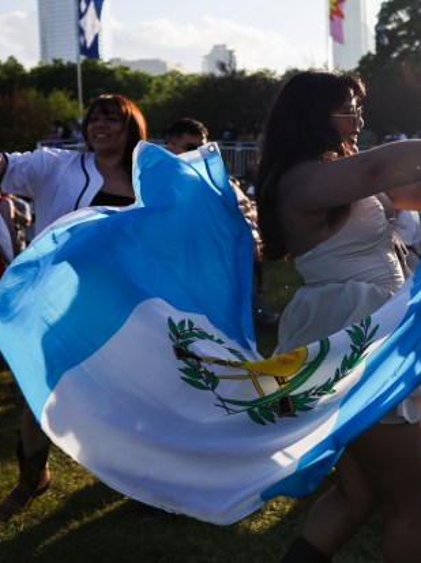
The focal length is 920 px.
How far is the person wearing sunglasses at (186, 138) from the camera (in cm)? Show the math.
Endpoints: (166, 136), (208, 136)
True size ≈ 26.8 cm
Apparent size = 208 - 166 = 42 px
Depth = focal length × true size / apparent size = 920 × 26.8 / 42 = 587.0 cm
